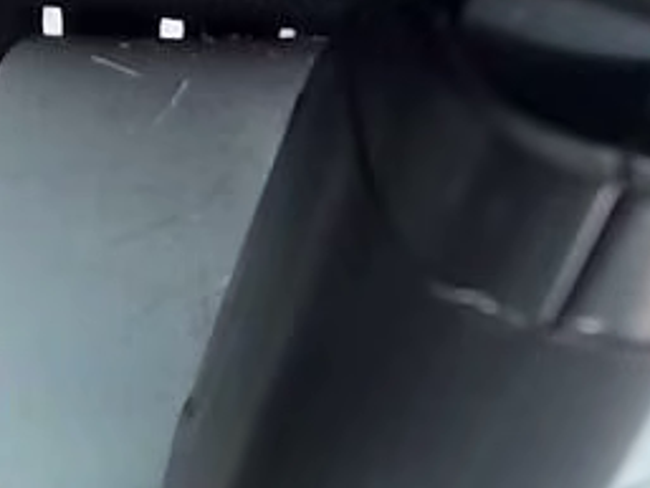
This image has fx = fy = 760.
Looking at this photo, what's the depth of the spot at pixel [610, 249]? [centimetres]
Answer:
5.4 centimetres
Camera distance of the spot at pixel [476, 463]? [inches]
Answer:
2.4 inches
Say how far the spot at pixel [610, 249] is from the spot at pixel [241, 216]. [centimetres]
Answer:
4.3 centimetres
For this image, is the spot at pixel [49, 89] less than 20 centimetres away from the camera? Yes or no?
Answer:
yes
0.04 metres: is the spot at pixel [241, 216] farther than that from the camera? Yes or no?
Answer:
yes
